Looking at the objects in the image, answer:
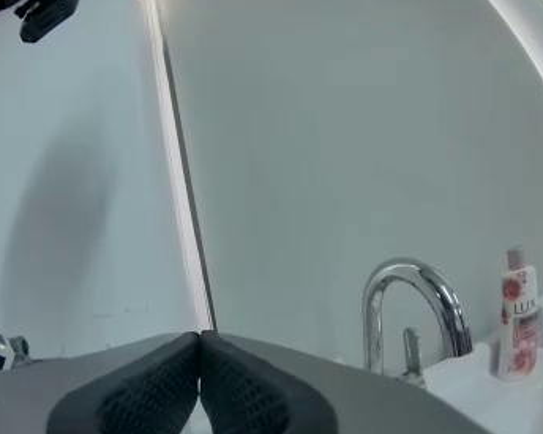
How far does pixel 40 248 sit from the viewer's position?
0.33 meters

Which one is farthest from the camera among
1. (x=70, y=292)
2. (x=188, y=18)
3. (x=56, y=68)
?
(x=188, y=18)

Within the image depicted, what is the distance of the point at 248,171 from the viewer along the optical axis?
21.70 inches

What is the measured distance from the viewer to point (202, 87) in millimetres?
580

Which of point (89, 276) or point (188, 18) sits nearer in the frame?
point (89, 276)

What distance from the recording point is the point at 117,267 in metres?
0.35

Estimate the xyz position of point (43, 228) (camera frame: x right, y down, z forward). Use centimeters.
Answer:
(-44.9, 2.6, 33.6)

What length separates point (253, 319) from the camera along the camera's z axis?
0.50 m

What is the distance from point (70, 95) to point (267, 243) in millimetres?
574

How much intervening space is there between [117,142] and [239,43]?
493mm

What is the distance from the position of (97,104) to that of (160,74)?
27.0 cm

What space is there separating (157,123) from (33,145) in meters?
0.31

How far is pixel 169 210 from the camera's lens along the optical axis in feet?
1.46

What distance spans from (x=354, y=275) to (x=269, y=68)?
56.1 centimetres

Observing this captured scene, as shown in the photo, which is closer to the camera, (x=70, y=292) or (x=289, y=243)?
(x=70, y=292)

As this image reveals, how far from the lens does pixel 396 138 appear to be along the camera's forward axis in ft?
1.96

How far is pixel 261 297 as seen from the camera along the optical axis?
50.7 centimetres

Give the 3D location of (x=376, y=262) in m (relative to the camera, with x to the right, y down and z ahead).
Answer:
(0.237, 0.100, 0.543)

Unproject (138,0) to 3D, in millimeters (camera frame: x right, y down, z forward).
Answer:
(-318, -607, 446)

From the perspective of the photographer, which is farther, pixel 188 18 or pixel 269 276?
pixel 188 18

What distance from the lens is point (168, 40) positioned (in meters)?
0.60

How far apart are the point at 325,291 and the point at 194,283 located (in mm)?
282

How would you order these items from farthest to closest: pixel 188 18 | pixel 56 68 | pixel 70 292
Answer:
1. pixel 188 18
2. pixel 56 68
3. pixel 70 292
